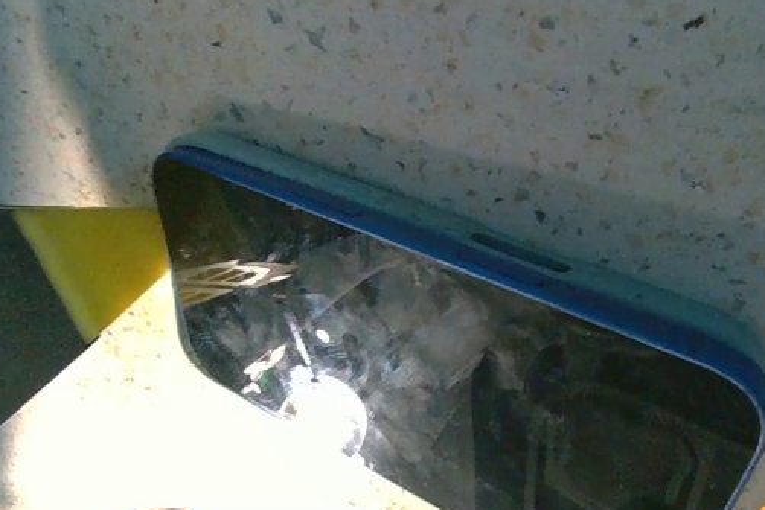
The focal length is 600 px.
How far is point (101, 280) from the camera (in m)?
0.15
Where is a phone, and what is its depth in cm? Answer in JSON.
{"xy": [570, 407], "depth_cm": 11.6}
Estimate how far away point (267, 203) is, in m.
0.13
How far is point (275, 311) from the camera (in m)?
0.15
